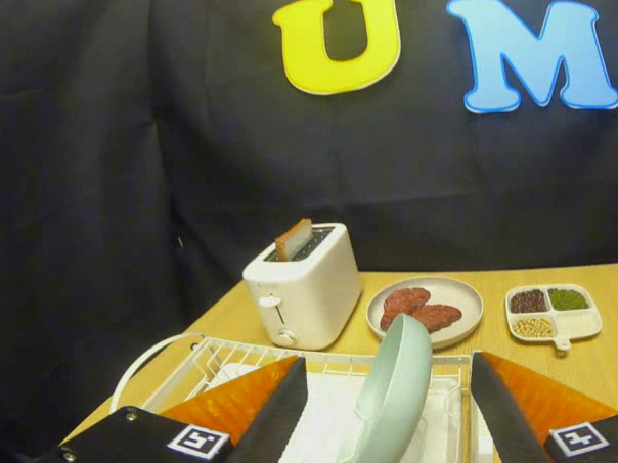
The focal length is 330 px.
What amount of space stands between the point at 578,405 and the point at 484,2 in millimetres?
808

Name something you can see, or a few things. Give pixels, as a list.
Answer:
- plate [386,408]

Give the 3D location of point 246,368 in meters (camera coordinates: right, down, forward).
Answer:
(-0.110, 0.242, 0.483)

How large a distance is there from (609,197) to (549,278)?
25.6 cm

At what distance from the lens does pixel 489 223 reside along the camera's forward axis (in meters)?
0.64

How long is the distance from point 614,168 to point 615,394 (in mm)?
549

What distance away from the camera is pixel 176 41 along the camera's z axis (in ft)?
2.69

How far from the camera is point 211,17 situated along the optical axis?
2.487ft

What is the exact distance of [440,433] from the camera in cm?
28.7

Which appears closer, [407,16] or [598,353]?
[598,353]

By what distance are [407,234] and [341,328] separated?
0.31m

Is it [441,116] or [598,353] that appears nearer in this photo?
[598,353]

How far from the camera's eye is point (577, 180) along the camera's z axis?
527 mm

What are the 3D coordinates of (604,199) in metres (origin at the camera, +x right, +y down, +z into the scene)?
(0.621, -0.081, 0.509)

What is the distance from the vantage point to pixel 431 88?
0.60m

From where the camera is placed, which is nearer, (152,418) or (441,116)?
(152,418)

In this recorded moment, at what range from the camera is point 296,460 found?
301 mm

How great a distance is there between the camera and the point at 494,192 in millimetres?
614
